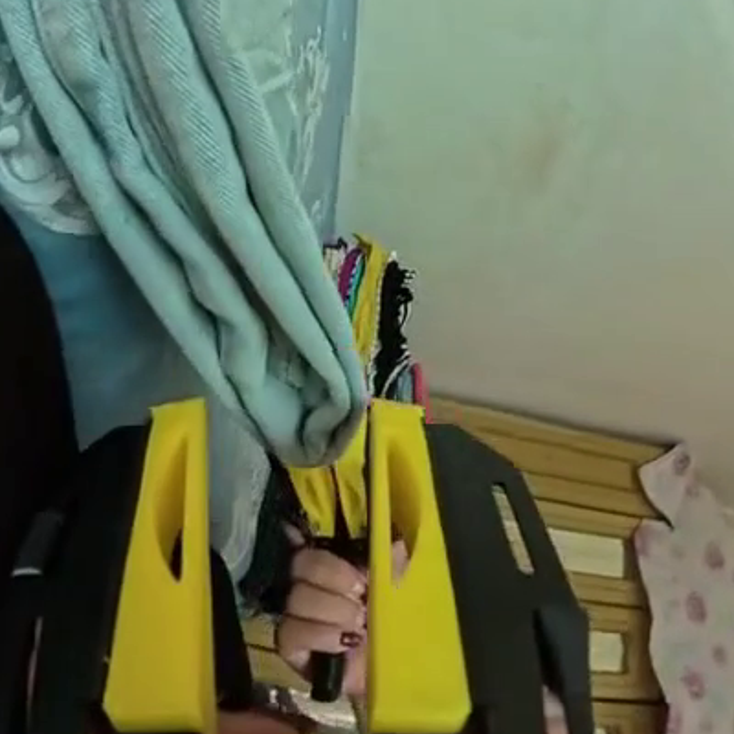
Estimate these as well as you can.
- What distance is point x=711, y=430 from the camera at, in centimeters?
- I'd say 217.9 cm.
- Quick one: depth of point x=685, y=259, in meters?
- Looks like 1.481 m.
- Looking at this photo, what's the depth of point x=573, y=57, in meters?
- The depth is 1.069 m.
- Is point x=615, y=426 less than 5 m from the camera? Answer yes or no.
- Yes
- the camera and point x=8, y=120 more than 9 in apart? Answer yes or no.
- No
